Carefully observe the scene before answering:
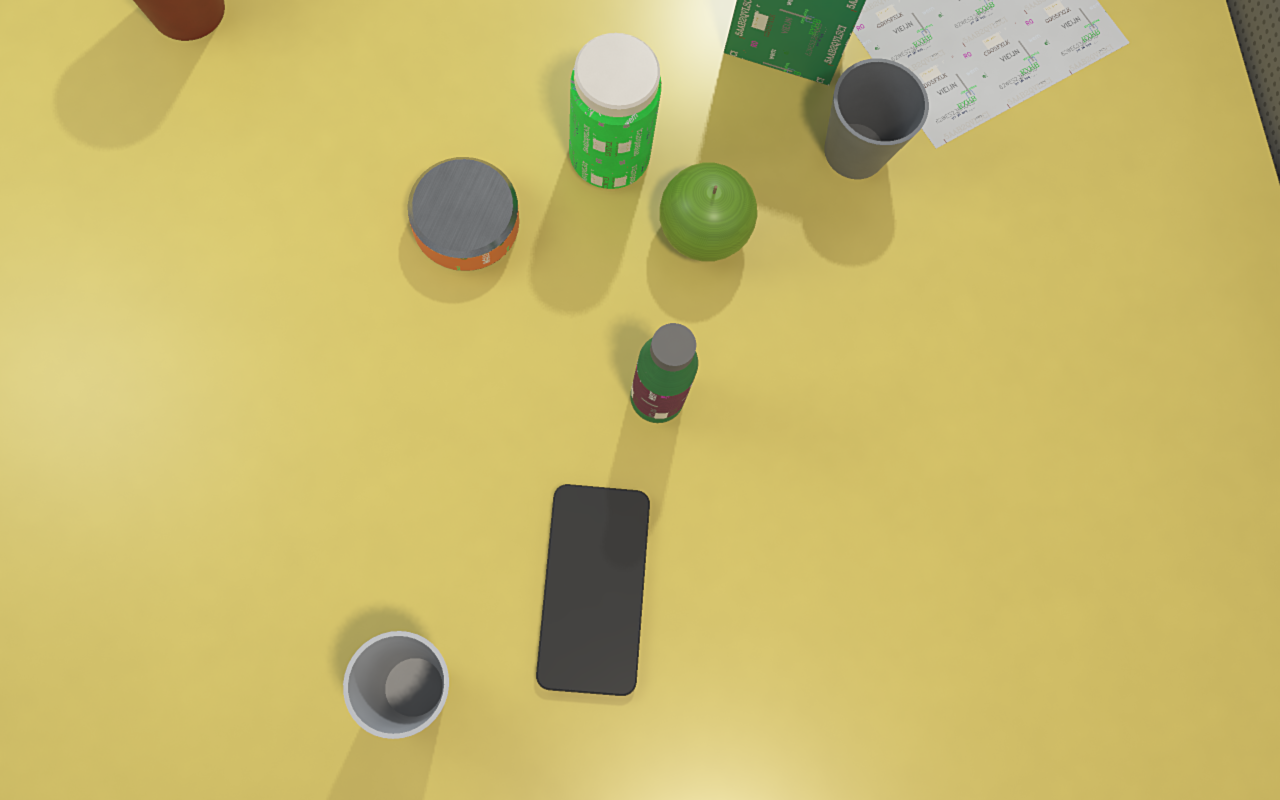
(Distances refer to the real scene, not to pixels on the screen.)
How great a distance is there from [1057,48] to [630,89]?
16.62 inches

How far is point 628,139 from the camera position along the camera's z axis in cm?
85.6

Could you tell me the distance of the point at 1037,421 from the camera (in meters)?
0.912

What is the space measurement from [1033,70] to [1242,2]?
203 millimetres

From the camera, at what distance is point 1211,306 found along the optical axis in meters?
0.949

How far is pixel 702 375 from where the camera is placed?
903mm

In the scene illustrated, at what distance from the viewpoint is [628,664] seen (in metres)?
0.834

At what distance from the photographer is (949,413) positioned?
0.909 meters

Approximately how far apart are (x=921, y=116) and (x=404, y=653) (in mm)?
555

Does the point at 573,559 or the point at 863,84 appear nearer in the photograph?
the point at 573,559

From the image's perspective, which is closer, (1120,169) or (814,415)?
(814,415)

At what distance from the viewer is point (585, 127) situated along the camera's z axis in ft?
2.791

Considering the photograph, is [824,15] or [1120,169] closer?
[824,15]

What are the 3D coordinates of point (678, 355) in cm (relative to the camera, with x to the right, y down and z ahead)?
(2.6, -3.0, 76.6)

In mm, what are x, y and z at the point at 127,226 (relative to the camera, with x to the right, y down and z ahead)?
(-401, -136, 903)

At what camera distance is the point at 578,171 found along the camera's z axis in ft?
3.046

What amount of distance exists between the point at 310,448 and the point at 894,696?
47.2 centimetres
